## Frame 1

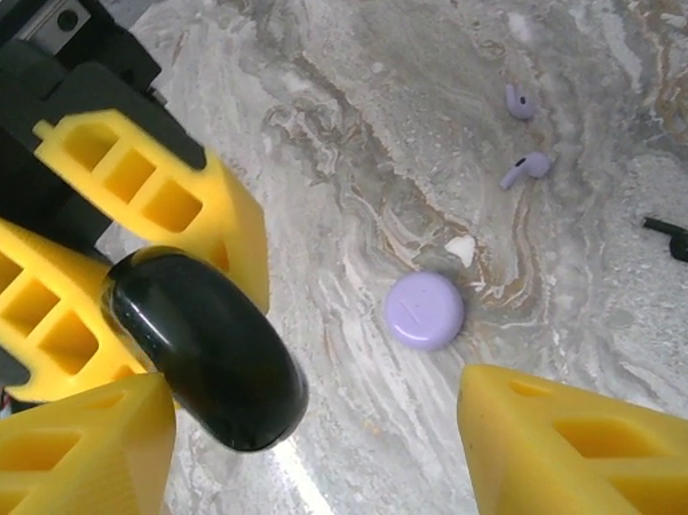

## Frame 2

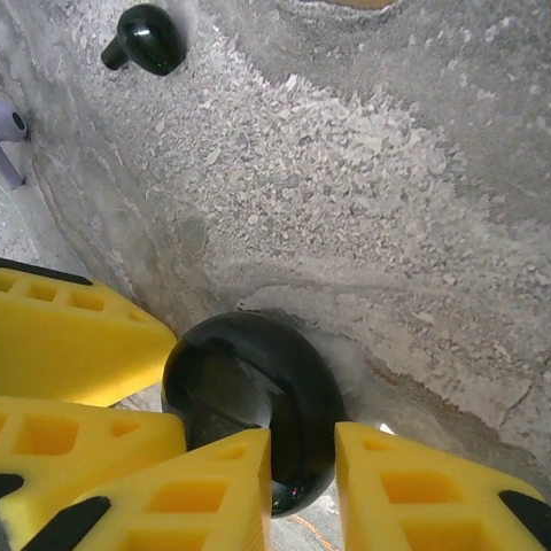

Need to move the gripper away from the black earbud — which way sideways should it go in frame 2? right
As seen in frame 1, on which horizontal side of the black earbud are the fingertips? left
